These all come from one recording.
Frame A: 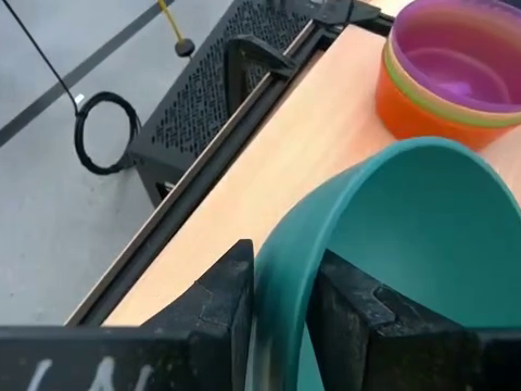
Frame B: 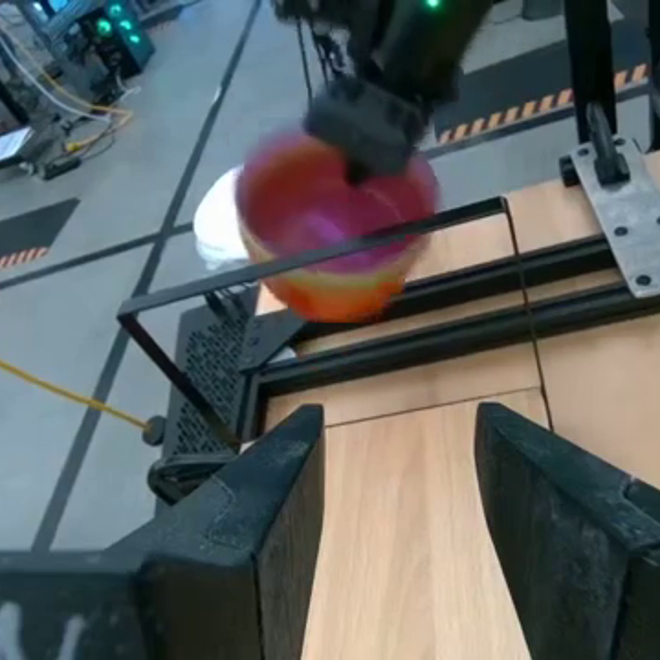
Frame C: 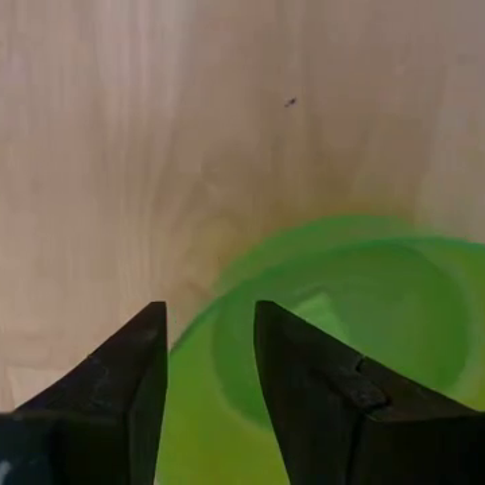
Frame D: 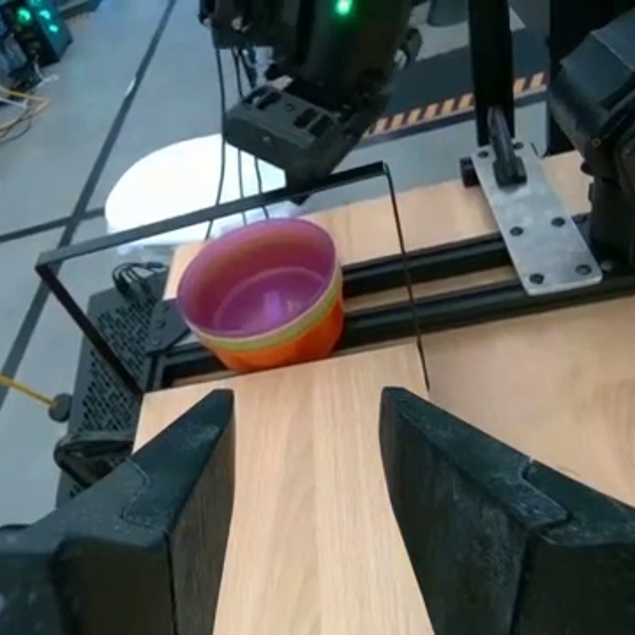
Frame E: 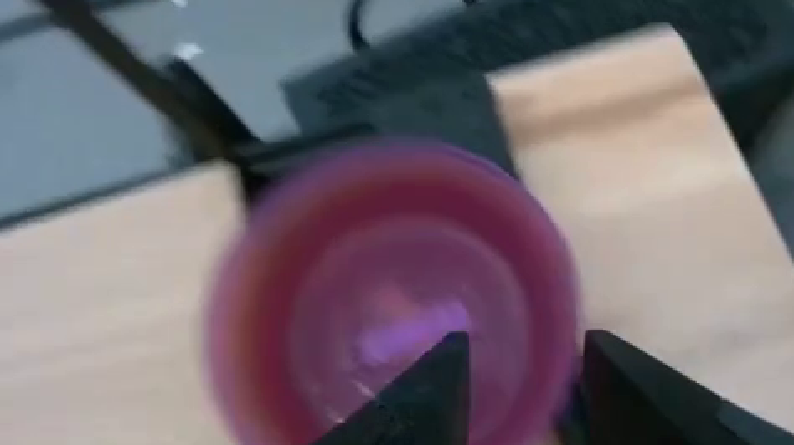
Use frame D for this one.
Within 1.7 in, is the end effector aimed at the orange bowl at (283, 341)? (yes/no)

no

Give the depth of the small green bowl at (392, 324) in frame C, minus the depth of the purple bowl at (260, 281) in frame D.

-12.8 in

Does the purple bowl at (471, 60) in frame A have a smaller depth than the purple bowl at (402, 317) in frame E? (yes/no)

no

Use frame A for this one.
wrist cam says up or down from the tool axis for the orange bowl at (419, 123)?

up

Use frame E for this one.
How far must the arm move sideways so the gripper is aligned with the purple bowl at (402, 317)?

1.4 in to the left

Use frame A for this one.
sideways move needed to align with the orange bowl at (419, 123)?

4.6 in to the right

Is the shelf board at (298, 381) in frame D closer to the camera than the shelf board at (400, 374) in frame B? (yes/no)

yes

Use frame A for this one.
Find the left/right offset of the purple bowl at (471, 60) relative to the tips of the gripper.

6.9 in to the right

